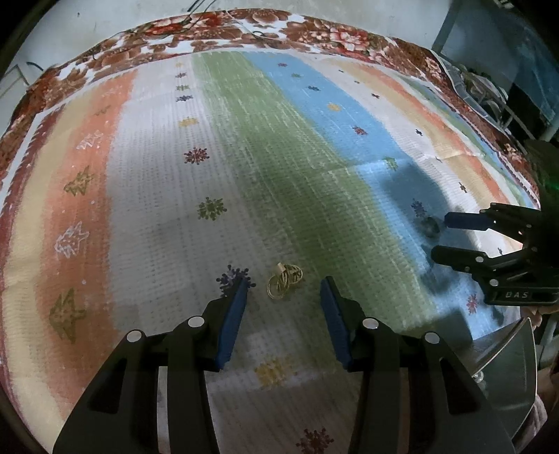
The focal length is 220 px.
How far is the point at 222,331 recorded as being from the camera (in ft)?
0.243

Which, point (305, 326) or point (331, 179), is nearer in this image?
point (305, 326)

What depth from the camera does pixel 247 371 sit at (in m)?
0.100

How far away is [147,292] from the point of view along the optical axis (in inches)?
4.38

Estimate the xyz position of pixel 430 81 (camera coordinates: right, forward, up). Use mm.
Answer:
(707, 654, 712)

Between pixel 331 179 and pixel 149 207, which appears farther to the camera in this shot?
pixel 331 179

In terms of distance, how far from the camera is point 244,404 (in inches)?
3.48

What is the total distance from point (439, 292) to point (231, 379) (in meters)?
0.177

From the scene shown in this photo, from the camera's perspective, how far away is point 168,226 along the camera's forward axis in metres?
0.137

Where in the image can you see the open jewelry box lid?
(506,359)

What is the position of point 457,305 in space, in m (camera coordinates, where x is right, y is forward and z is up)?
(0.163, 0.142, -0.070)

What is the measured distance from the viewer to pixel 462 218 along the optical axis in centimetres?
17.0

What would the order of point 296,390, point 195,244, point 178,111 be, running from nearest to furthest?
point 296,390
point 195,244
point 178,111

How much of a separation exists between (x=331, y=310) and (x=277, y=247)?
0.199 ft

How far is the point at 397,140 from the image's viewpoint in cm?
24.7

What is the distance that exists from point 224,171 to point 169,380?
155 mm

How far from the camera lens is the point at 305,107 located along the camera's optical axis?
24.3 centimetres

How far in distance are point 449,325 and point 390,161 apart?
185mm
